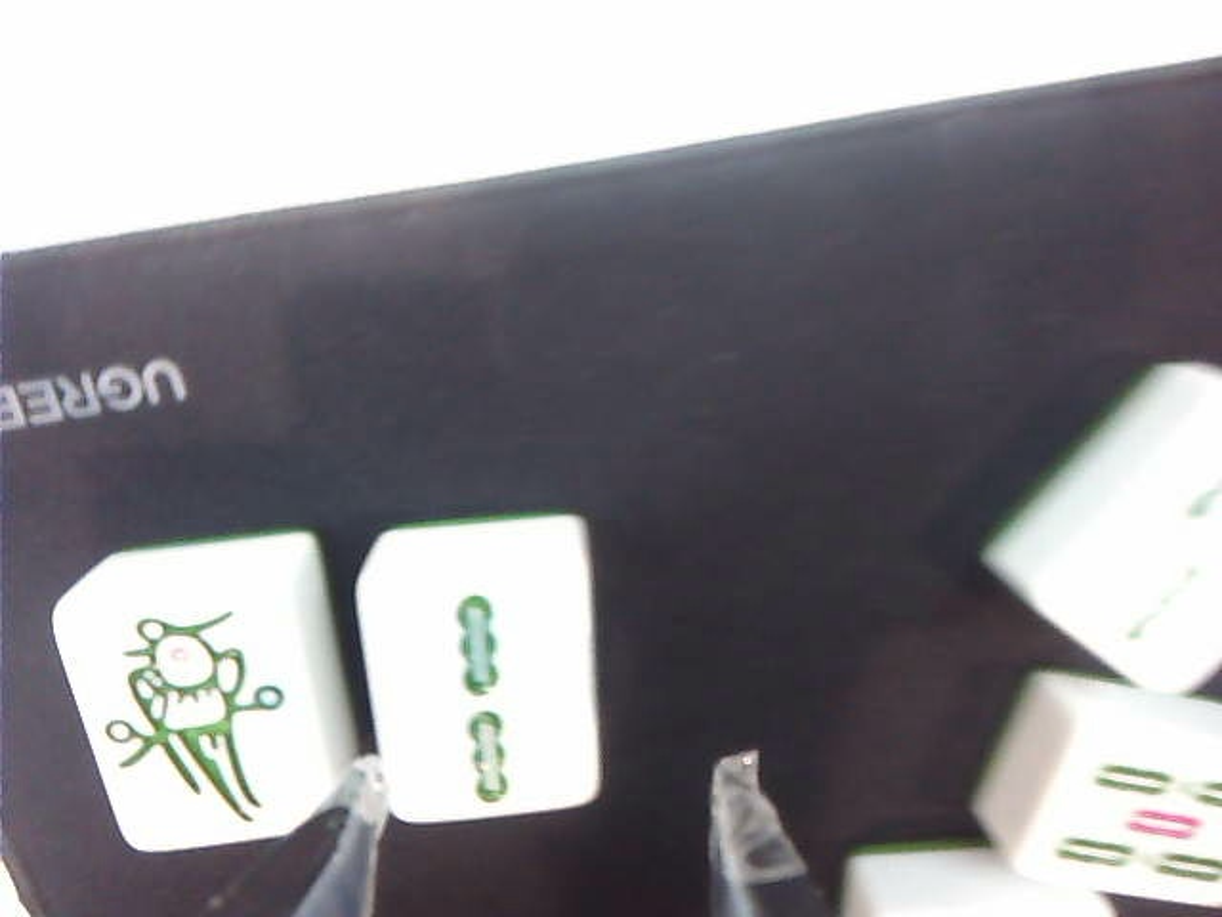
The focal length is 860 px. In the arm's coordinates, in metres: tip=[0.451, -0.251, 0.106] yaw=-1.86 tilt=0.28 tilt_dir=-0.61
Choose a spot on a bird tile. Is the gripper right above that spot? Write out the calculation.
Bird tile: pixel (201, 677)
Where the gripper would land: (544, 655)
Error right in the picture ≈ -0.049 m
Error up in the picture ≈ -0.003 m
Picture right, in the arm's axes = (cos(yaw), sin(yaw)) = (cos(-1.86), sin(-1.86)) = (-0.285, -0.958)
Picture up, in the arm's axes = (-sin(yaw), cos(yaw)) = (0.958, -0.285)
Move = error right × picture right + error up × picture up = -0.049 × (-0.285, -0.958) + (-0.003) × (0.958, -0.285) = (0.011, 0.048) m
Goal = tip + move = (0.451, -0.251) + (0.011, 0.048) = (0.462, -0.203) m
Length of the move = √(0.011² + 0.048²) = 0.049 m
Lined up (within 0.02 m)? 0.049 ≥ 0.02, so no
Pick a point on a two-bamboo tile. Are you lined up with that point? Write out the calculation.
Two-bamboo tile: pixel (480, 660)
Where the gripper would land: (544, 655)
Error right in the picture ≈ -0.010 m
Error up in the picture ≈ -0.001 m
Picture right, in the arm's axes = (cos(yaw), sin(yaw)) = (cos(-1.86), sin(-1.86)) = (-0.285, -0.958)
Picture up, in the arm's axes = (-sin(yaw), cos(yaw)) = (0.958, -0.285)
Move = error right × picture right + error up × picture up = -0.010 × (-0.285, -0.958) + (-0.001) × (0.958, -0.285) = (0.002, 0.010) m
Goal = tip + move = (0.451, -0.251) + (0.002, 0.010) = (0.453, -0.241) m
Length of the move = √(0.002² + 0.010²) = 0.010 m
Lined up (within 0.02 m)? 0.010 < 0.02, so yes
